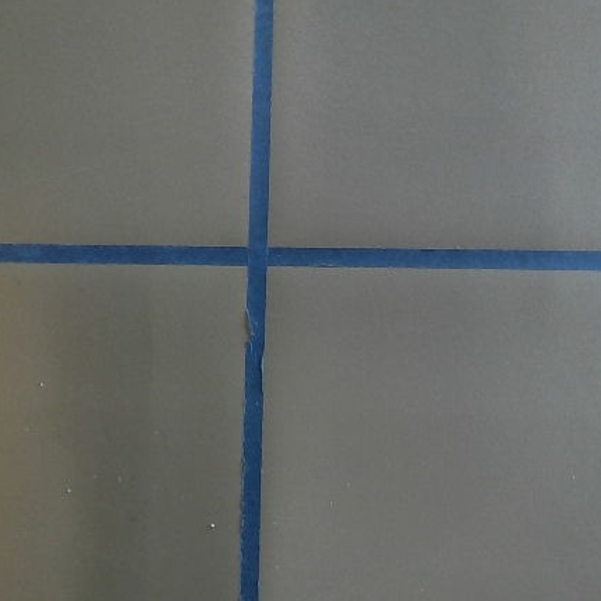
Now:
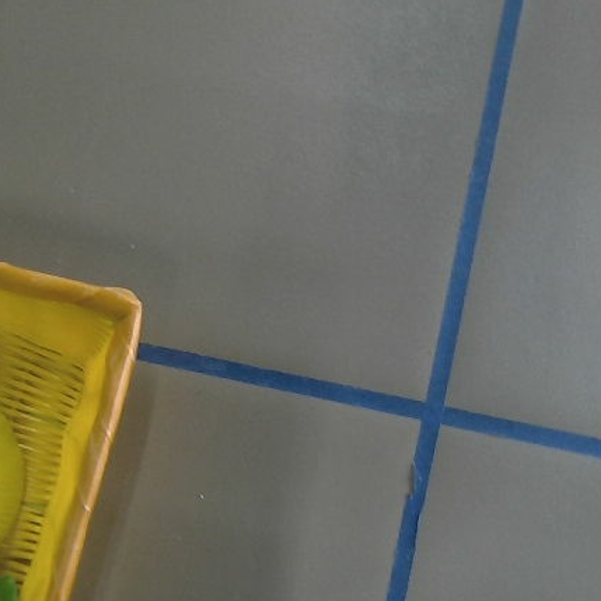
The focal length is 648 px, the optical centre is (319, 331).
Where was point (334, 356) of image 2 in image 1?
[148, 219]
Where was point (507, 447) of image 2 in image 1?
[338, 276]
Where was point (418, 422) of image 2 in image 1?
[244, 268]
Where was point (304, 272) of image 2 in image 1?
[103, 140]
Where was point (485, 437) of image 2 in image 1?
[314, 271]
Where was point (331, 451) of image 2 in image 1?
[162, 315]
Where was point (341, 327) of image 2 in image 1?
[150, 188]
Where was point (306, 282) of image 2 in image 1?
[106, 150]
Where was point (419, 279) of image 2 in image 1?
[220, 125]
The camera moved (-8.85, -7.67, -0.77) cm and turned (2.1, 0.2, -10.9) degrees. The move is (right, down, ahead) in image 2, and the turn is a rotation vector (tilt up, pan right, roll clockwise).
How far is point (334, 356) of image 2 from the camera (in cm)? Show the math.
In image 1: (148, 219)
Lens distortion: small
With the camera's turn undone = (148, 219) rotated by (-2.1, -0.2, 10.9) degrees = (169, 213)
Disparity in x = 169 - 334 = -165 px
Pixels from centre = 169 - 319 = -150 px
Depth = (focal length * move right - pixels from centre * move ahead) / disparity = (648 * (-8.85) - (-150) * (-0.77)) / (-165) = (-5734.8 - 115.5) / (-165) = -5850.3 / (-165) = 35.5 cm
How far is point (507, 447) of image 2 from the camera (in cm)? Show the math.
In image 1: (338, 276)
Lens distortion: small
With the camera's turn undone = (338, 276) rotated by (-2.1, -0.2, 10.9) degrees = (343, 304)
Disparity in x = 343 - 507 = -164 px
Pixels from centre = 343 - 319 = 24 px
Depth = (focal length * move right - pixels from centre * move ahead) / disparity = (648 * (-8.85) - 24 * (-0.77)) / (-164) = (-5734.8 - (-18.48)) / (-164) = -5716.32 / (-164) = 34.9 cm
